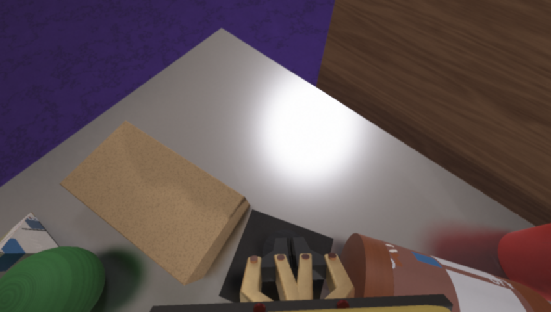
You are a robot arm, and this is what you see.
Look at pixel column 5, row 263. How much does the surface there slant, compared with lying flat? around 90°
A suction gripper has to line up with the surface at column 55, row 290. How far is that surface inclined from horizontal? around 49°
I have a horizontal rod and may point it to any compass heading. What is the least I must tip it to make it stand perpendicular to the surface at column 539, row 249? around 7°
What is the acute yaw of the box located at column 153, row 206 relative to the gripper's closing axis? around 34°
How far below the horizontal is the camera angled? around 66°
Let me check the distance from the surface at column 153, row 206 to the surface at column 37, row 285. around 7.2 cm
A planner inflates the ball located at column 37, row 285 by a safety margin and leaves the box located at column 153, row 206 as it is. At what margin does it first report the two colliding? around 2.5 cm
